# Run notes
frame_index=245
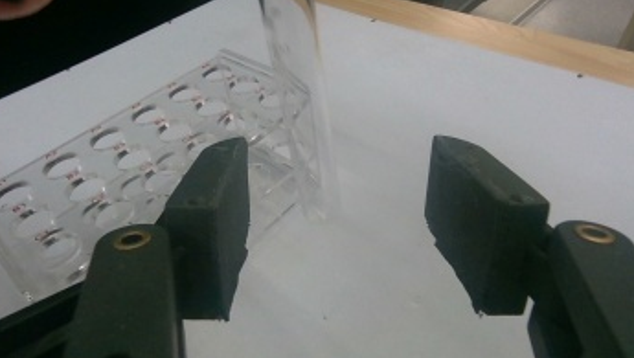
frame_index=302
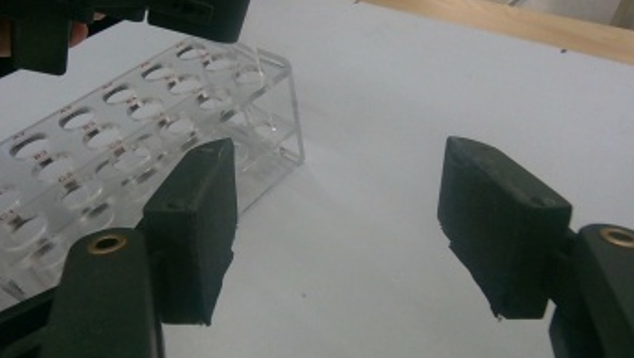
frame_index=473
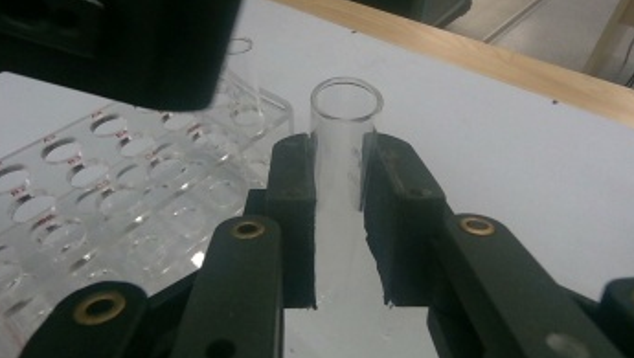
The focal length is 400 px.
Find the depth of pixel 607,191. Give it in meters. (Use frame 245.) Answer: 0.238
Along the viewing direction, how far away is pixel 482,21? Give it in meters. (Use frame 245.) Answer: 0.442
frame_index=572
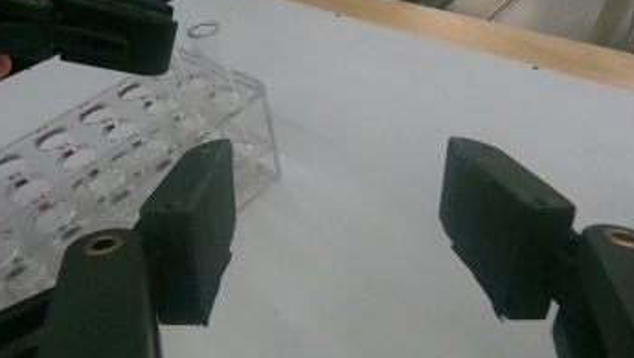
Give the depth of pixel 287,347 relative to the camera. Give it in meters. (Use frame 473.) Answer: 0.187
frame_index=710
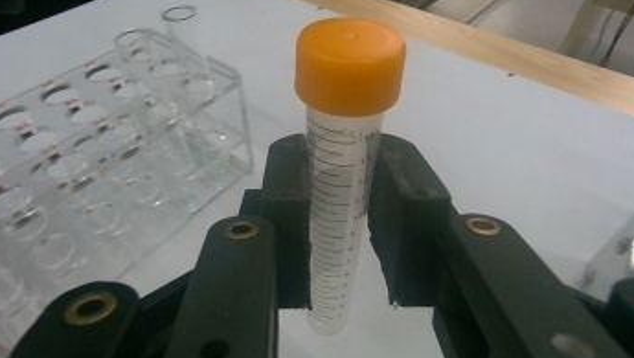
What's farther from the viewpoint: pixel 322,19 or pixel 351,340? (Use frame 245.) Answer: pixel 322,19
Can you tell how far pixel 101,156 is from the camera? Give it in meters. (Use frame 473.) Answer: 0.178
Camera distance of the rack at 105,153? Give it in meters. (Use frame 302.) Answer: 0.174
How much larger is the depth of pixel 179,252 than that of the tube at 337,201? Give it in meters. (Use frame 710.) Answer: 0.128
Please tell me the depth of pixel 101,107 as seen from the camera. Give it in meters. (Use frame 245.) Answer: 0.339
